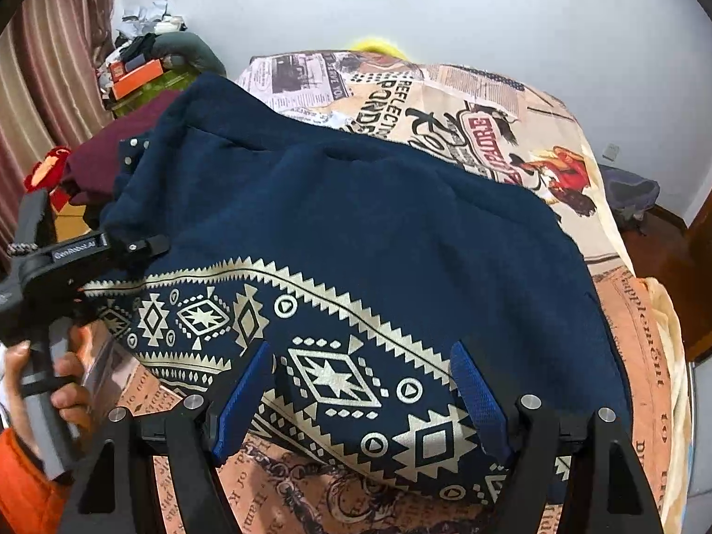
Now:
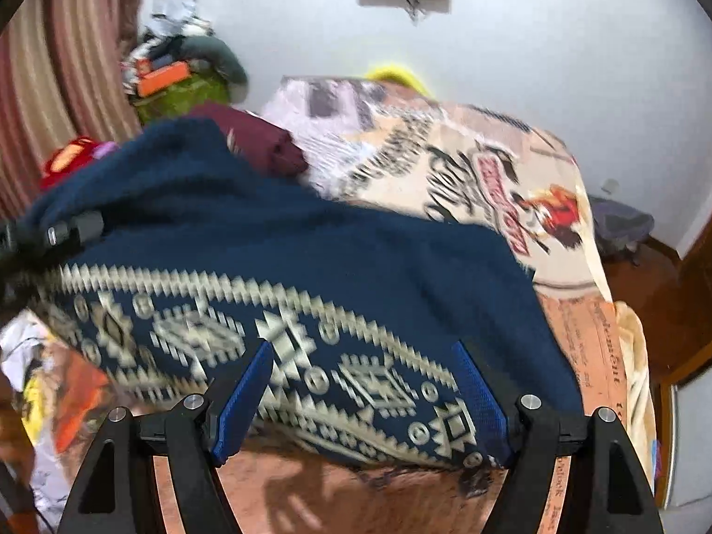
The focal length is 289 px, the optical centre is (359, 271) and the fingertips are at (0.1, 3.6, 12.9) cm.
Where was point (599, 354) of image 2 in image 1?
[636, 345]
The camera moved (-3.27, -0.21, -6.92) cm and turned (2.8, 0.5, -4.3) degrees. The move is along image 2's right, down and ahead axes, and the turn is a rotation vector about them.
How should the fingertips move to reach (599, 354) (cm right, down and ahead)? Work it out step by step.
In image 1: (636, 345)
Lens distortion: too large to triangulate
Estimated depth ≈ 20.5 cm
Right of the camera ≈ 24.1 cm
Down from the camera ≈ 8.4 cm
From the fingertips = (right, down, depth) − fingertips = (24.1, 8.4, 20.5) − (0.1, 3.6, 12.9) = (24.0, 4.8, 7.6) cm
Would closing now pinch that exact spot? no
